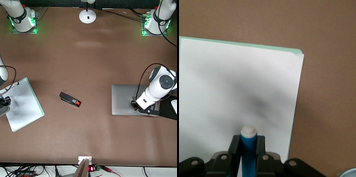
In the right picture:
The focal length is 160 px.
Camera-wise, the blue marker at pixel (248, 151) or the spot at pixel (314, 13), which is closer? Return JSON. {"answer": "blue marker at pixel (248, 151)"}
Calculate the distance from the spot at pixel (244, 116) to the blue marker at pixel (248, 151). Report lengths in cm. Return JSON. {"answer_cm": 14.4}
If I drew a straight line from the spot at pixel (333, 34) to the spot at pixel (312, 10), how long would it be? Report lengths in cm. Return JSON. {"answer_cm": 5.3}
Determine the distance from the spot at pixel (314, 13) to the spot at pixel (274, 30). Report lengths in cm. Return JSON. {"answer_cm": 7.2}
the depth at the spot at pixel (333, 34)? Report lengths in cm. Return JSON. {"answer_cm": 27.9}
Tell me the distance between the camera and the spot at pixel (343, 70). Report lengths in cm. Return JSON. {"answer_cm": 28.7}
